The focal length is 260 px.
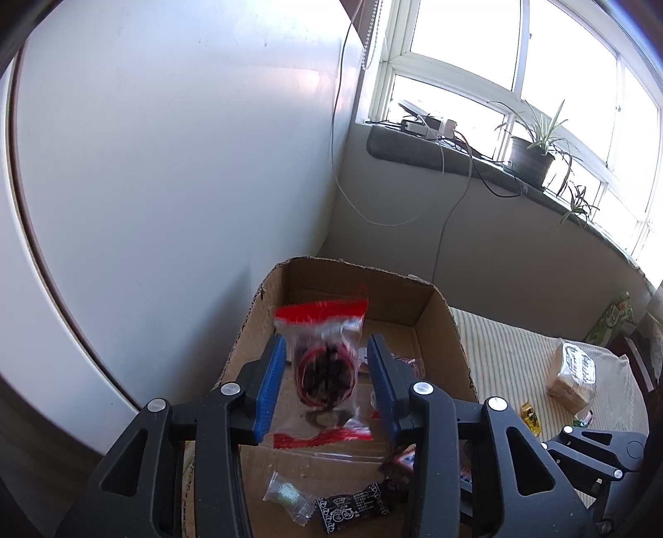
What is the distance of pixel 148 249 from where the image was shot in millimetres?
107

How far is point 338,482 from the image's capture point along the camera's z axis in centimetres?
13.6

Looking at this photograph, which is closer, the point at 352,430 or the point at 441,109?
the point at 352,430

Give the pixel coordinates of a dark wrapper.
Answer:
[352, 507]

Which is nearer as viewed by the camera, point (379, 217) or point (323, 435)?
point (323, 435)

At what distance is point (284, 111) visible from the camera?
0.206 metres

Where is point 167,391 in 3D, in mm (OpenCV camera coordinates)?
(-112, 82, 141)

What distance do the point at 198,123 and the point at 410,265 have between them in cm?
63.9

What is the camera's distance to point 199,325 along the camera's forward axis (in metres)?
0.177

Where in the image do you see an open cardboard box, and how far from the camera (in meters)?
(435,315), 0.239 meters

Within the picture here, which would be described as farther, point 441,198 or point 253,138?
point 441,198

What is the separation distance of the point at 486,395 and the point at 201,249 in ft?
0.994

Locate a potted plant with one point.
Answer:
(533,151)

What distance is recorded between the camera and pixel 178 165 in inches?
4.30

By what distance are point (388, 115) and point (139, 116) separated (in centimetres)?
127.9

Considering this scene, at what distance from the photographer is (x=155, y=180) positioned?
97 millimetres

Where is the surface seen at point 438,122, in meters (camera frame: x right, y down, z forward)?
(0.295, -0.400, 0.537)

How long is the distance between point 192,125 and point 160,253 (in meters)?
0.072

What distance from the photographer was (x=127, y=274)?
9.5cm

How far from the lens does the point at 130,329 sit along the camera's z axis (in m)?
0.102

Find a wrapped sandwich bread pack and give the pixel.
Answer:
(574, 372)
